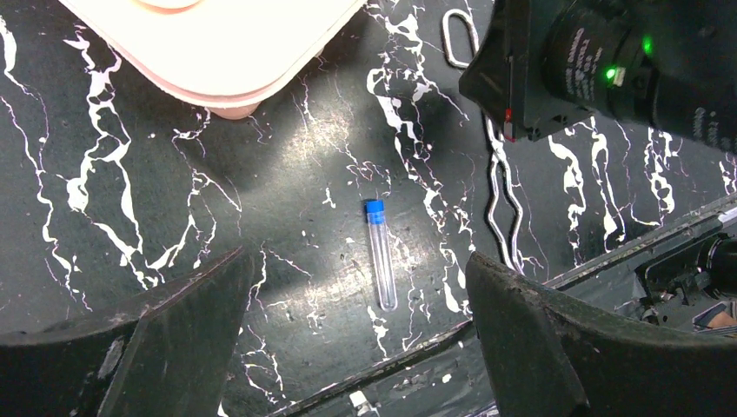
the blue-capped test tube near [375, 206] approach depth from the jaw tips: 4 in
